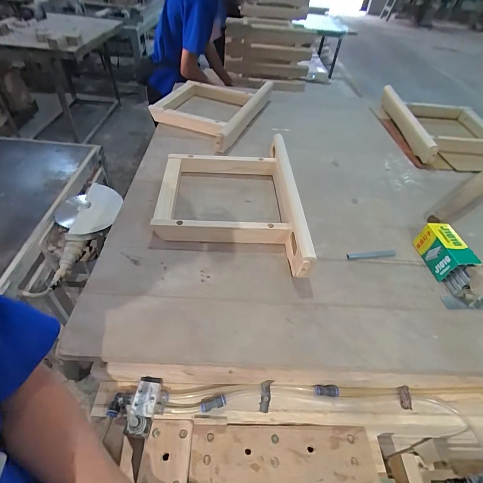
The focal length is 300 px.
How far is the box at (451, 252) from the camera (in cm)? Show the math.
Edge pixels: (412, 242), (480, 263)
Real size ≈ 15.4 cm
Size in the image = √((480 − 412)² + (263 − 242)²) = 71 px
Depth = focal length × real size ÷ size in the image = 300 × 15.4 ÷ 71 = 65.1 cm
